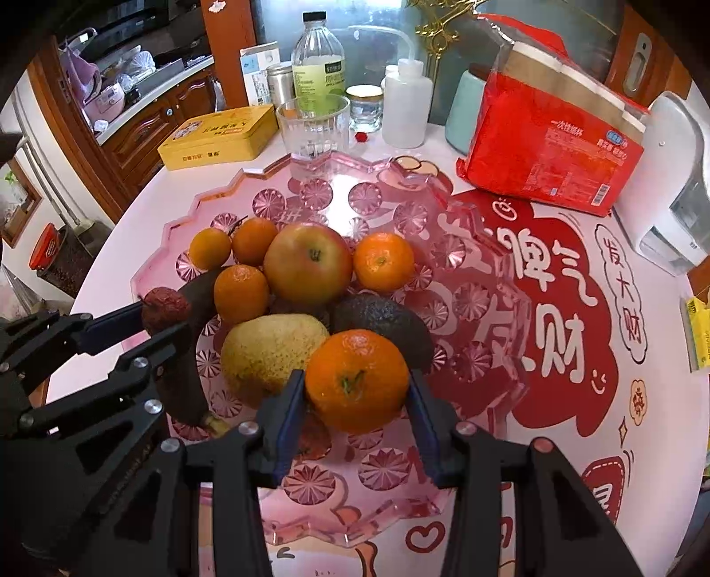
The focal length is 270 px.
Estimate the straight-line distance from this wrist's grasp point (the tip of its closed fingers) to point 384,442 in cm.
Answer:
5.1

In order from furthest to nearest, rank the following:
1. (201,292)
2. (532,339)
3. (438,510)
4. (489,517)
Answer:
(532,339) > (201,292) > (438,510) > (489,517)

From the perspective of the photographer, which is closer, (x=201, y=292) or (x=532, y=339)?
(x=201, y=292)

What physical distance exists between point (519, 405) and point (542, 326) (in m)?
0.081

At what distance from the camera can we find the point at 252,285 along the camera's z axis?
0.532ft

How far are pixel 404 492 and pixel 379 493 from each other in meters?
0.013

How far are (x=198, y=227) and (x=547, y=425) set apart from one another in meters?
0.343

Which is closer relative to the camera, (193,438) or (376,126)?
(193,438)

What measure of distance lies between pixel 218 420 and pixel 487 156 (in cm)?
35.3

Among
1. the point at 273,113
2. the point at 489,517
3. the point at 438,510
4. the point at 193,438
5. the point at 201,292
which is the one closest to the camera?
the point at 489,517

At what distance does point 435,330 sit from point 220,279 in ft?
0.501

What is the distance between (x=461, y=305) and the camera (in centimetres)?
18.2

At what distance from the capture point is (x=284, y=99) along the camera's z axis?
31.4 centimetres

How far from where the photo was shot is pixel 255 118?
30.0 cm

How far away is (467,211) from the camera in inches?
7.21

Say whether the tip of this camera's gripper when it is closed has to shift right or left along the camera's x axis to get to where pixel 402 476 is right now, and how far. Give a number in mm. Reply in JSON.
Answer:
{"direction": "right", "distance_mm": 23}

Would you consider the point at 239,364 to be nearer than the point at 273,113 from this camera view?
Yes

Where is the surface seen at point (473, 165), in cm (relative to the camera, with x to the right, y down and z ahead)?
(14.0, -16.7, 27.1)

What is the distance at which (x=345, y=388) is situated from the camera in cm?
9.5

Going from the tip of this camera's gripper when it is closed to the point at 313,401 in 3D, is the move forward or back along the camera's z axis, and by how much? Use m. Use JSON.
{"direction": "back", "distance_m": 0.028}

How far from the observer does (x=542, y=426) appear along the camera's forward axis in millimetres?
174

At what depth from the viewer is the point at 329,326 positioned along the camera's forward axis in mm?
173

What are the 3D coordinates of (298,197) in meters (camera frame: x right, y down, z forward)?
(-0.051, -0.096, 0.224)

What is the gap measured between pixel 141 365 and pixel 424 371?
0.483 ft

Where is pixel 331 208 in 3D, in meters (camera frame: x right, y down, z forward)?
(-0.022, -0.086, 0.229)

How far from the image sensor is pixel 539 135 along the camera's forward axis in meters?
0.198

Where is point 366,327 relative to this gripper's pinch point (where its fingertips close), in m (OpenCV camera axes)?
(0.005, -0.024, 0.025)
